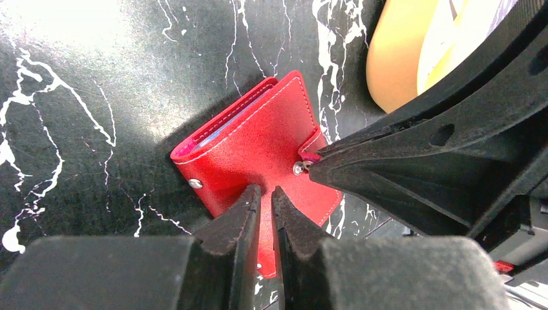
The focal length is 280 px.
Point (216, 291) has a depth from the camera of 5.2 cm.
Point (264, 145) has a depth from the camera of 14.4 cm.
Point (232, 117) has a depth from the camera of 14.1 cm.
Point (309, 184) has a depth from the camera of 17.6 cm.
